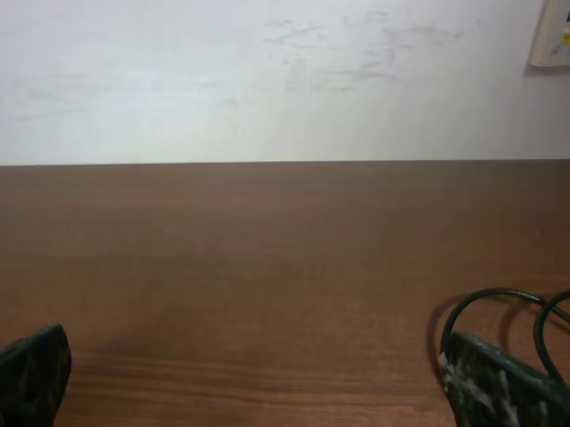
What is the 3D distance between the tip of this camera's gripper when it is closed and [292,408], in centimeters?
19.6

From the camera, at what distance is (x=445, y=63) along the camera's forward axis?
556mm

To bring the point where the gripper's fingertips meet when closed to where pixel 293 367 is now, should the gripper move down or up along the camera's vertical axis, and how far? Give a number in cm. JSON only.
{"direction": "down", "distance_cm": 8.2}

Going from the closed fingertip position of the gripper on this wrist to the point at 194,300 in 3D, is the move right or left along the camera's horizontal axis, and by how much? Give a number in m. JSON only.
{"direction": "left", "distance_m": 0.078}

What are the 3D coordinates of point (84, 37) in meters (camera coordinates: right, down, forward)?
(-0.291, -0.257, 0.538)

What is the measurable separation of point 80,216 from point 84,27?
0.28 metres

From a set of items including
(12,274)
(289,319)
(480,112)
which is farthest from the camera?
(480,112)

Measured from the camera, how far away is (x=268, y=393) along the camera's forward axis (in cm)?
27.3

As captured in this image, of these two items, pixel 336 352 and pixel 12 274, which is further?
pixel 12 274

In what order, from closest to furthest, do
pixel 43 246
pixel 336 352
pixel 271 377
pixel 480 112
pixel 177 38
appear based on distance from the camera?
pixel 271 377 → pixel 336 352 → pixel 43 246 → pixel 177 38 → pixel 480 112

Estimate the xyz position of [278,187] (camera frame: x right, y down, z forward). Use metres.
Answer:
(-0.010, -0.037, 0.555)

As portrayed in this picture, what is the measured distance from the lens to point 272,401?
0.27 m

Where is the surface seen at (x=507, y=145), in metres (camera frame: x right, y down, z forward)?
(0.343, -0.105, 0.615)

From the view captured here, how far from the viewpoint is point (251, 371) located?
0.29 meters

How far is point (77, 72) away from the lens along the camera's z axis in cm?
56.2

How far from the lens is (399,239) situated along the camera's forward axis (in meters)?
0.44

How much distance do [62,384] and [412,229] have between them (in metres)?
0.42

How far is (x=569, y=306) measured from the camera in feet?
1.15

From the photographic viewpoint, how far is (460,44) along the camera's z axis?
54.4 cm

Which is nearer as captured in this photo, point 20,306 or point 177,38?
point 20,306

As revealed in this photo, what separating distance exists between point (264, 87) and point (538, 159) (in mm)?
443

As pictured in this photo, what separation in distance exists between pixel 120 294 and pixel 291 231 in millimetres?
199

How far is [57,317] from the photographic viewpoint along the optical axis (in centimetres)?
33.4

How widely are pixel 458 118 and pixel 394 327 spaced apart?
0.40 m

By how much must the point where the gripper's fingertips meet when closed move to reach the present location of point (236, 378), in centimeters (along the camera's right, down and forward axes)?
(-2.9, 8.8, 18.8)

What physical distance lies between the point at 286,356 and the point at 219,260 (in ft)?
0.47
